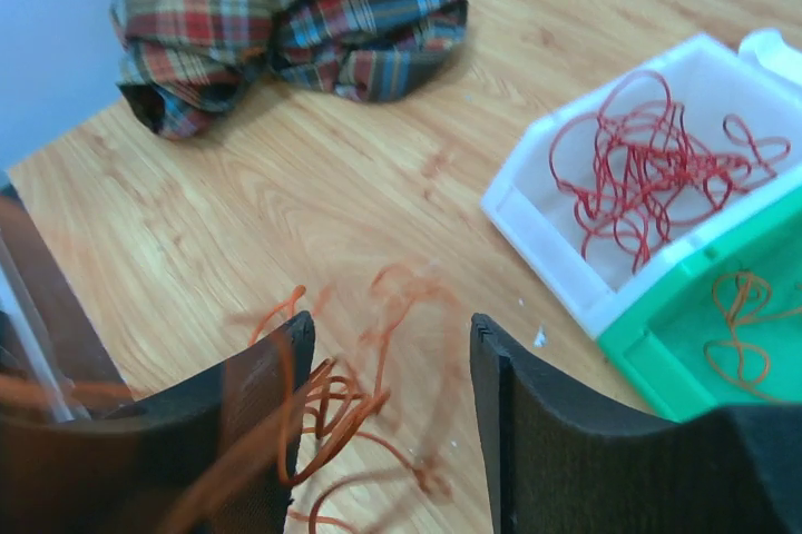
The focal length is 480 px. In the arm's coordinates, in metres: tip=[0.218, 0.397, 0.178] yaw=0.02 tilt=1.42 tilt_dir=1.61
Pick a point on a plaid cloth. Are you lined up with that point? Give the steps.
Plaid cloth: at (359, 49)
Where the gripper would land if lowered vertically: (438, 440)
Gap right in the image ~ -0.059 m
Gap up in the image ~ 0.328 m
Image right, in the arm's axes = (cos(yaw), sin(yaw)) = (cos(0.02), sin(0.02)) = (1.000, 0.020)
Image up, in the arm's axes = (-sin(yaw), cos(yaw)) = (-0.020, 1.000)
Move = gap right * image right + gap up * image up = -0.059 * (1.000, 0.020) + 0.328 * (-0.020, 1.000) = (-0.066, 0.327) m
Goal = tip + move = (0.218, 0.397) + (-0.066, 0.327) = (0.152, 0.724) m
Length of the move = sqrt((-0.066)**2 + 0.327**2) = 0.334 m
Lined up (within 0.02 m)? 0.334 >= 0.02, so no
